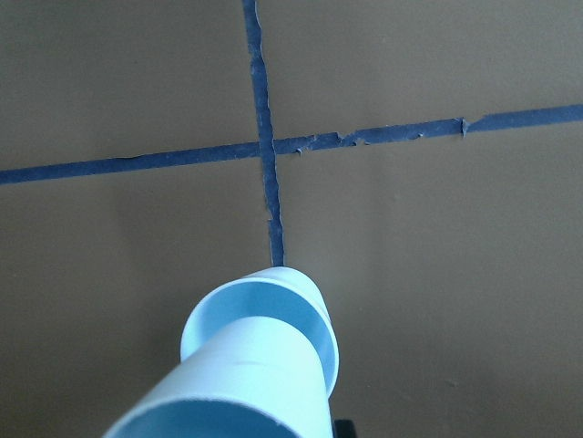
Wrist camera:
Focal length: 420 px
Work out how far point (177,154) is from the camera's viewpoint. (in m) ~0.286 m
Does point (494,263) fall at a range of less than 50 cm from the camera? yep
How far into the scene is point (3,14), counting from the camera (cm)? ~29.2 cm
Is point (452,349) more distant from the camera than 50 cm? nope
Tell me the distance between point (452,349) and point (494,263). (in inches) ~2.4 in
